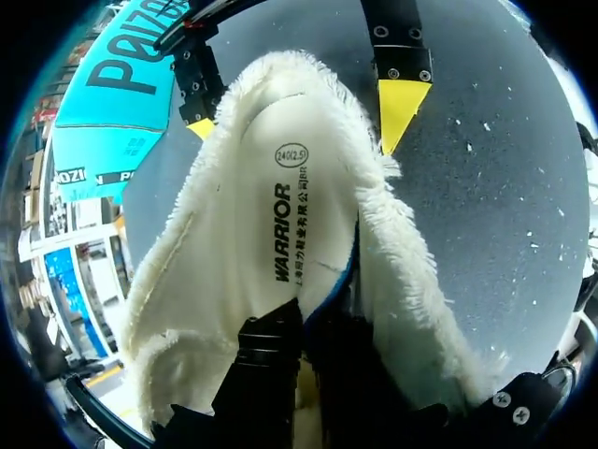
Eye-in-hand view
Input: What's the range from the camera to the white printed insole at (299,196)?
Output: About 3.2 inches.
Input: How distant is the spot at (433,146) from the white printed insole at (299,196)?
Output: About 2.9 inches.
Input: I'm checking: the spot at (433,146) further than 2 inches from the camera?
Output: Yes.
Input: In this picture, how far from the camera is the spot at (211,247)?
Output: About 2.8 inches.
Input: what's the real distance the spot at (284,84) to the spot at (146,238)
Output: About 11.4 inches.
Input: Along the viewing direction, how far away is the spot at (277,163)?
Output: About 3.2 inches.
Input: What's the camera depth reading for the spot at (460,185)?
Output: About 3.0 inches.
